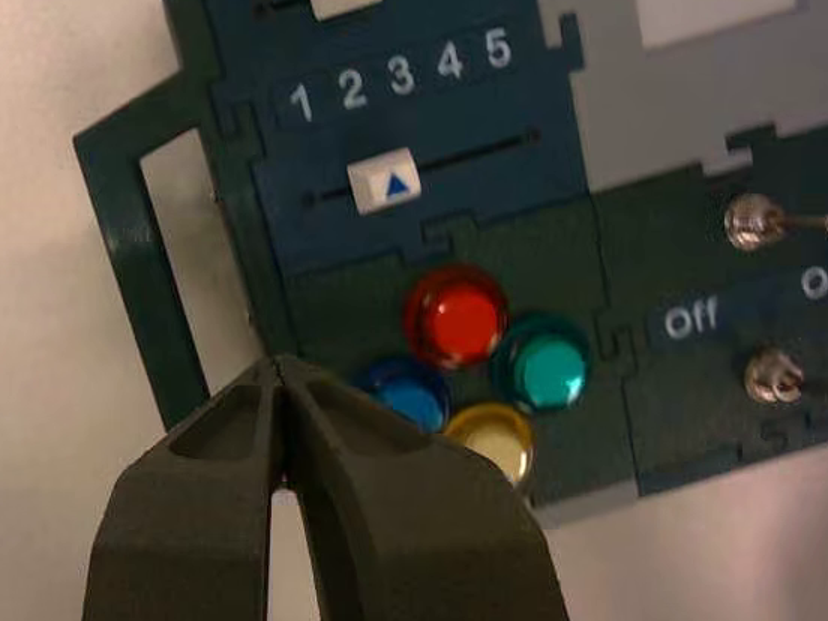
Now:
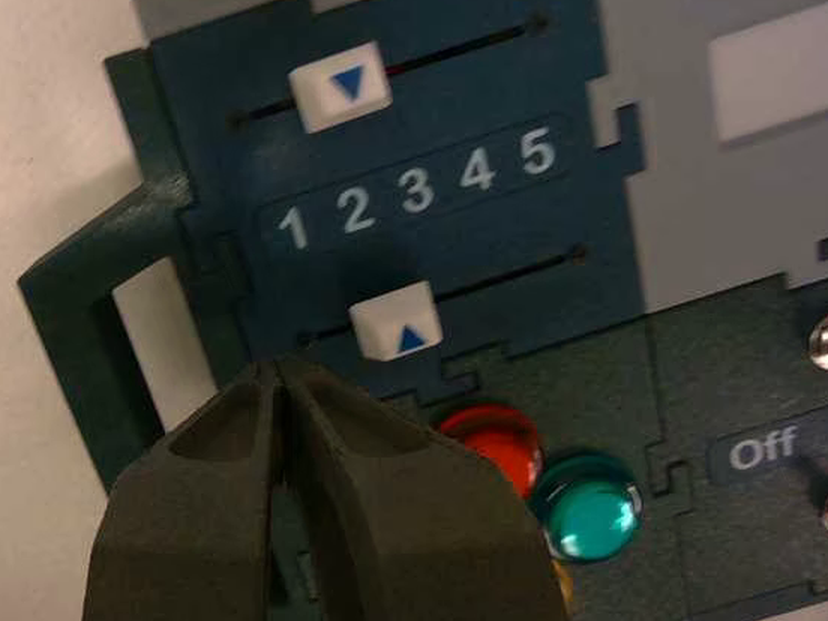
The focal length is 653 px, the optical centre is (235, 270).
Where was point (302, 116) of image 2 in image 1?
[312, 6]
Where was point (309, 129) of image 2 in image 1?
[318, 17]
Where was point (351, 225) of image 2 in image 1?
[349, 102]
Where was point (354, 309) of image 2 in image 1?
[351, 167]
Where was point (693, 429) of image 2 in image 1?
[633, 298]
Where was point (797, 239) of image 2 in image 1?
[708, 132]
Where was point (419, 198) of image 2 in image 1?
[403, 82]
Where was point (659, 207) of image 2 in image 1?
[597, 100]
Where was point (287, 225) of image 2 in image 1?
[297, 99]
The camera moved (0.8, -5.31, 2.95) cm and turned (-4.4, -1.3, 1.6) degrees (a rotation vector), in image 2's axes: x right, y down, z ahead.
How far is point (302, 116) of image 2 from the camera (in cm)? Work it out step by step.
Match in image 1: (312, 6)
Lens distortion: small
Without the rotation = (312, 6) rotated by (4.4, 1.3, -1.6) degrees = (322, -58)
Disparity in y = -58 - 116 = -174 px
Pixels from centre = -58 - 270 = -328 px
Depth = (focal length * move down - pixels from centre * move ahead) / disparity = (653 * (-5.31) - (-328) * 2.95) / (-174) = (-3467.43 - (-967.6)) / (-174) = -2499.83 / (-174) = 14.4 cm
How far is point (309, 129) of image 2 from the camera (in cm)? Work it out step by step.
Match in image 1: (318, 17)
Lens distortion: small
Without the rotation = (318, 17) rotated by (4.4, 1.3, -1.6) degrees = (328, -46)
Disparity in y = -46 - 129 = -175 px
Pixels from centre = -46 - 270 = -316 px
Depth = (focal length * move down - pixels from centre * move ahead) / disparity = (653 * (-5.31) - (-316) * 2.95) / (-175) = (-3467.43 - (-932.2)) / (-175) = -2535.23 / (-175) = 14.5 cm
